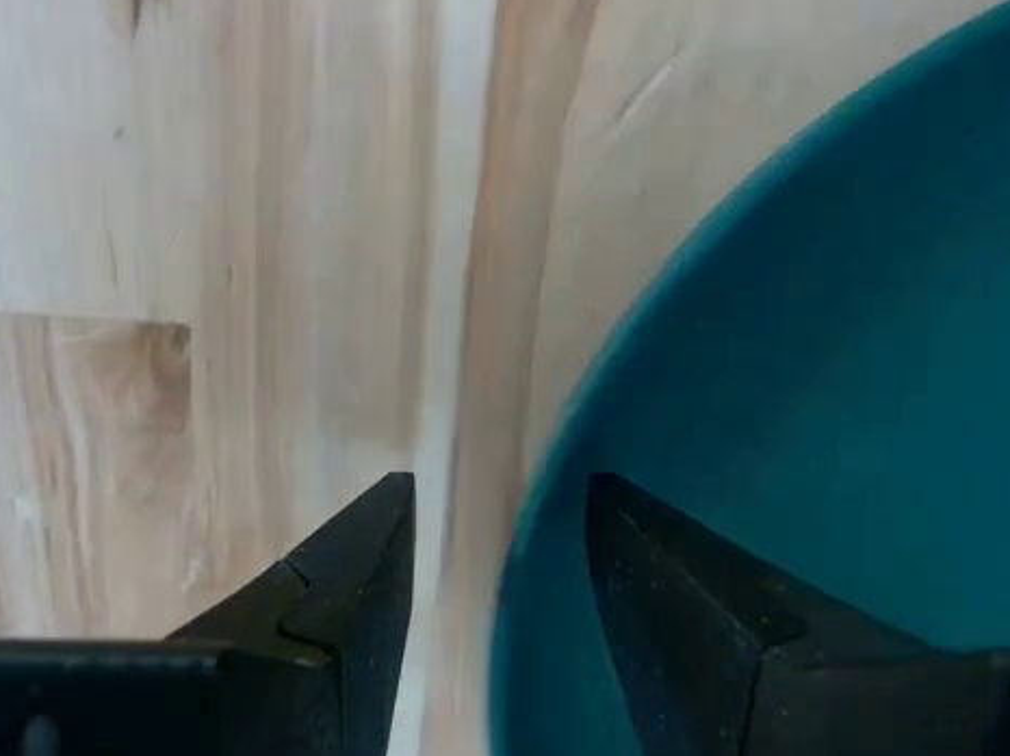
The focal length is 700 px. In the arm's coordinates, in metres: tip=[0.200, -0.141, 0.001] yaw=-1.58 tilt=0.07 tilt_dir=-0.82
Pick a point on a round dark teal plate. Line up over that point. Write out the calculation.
Round dark teal plate: at (876, 378)
Where the gripper would land: (497, 456)
Offset right in the image: about 0.065 m
Offset up in the image: about 0.016 m
Image right, in the arm's axes = (cos(yaw), sin(yaw)) = (cos(-1.58), sin(-1.58)) = (-0.009, -1.000)
Image up, in the arm's axes = (-sin(yaw), cos(yaw)) = (1.000, -0.009)
Move = offset right * image right + offset up * image up = 0.065 * (-0.009, -1.000) + 0.016 * (1.000, -0.009) = (0.015, -0.065) m
Target = tip + move = (0.200, -0.141) + (0.015, -0.065) = (0.215, -0.206) m
Length of the move = sqrt(0.015^2 + (-0.065)^2) = 0.067 m
Lined up already (within 0.02 m)? 0.067 >= 0.02, so no
